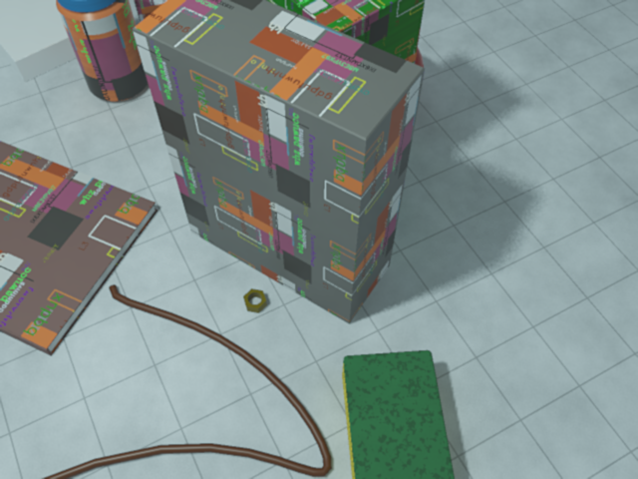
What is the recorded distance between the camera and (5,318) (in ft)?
1.603

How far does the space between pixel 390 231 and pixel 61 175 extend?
29.4 centimetres

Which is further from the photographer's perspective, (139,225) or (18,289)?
(139,225)

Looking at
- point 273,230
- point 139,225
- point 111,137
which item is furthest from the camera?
point 111,137

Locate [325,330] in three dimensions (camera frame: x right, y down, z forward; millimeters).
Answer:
(5, 70, 497)

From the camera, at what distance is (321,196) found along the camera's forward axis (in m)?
0.387

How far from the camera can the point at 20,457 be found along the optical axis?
44.5cm

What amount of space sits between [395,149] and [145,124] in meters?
0.318

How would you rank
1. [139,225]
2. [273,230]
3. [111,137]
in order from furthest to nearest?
1. [111,137]
2. [139,225]
3. [273,230]

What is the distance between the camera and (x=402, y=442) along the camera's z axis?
418 mm

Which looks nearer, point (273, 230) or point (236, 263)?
point (273, 230)

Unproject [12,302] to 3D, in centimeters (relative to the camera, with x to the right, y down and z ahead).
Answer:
(-23.3, 4.8, 49.6)

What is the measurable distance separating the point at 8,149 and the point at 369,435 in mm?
404

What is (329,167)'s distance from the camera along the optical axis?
1.183 feet

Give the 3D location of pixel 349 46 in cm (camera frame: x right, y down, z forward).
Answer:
(1.7, -10.7, 36.3)

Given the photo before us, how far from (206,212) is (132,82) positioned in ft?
0.633

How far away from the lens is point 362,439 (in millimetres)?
419

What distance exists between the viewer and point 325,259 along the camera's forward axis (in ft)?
1.457

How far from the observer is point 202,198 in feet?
1.586

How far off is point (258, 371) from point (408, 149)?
197mm

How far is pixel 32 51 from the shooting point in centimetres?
62.9

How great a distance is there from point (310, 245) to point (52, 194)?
0.251 m
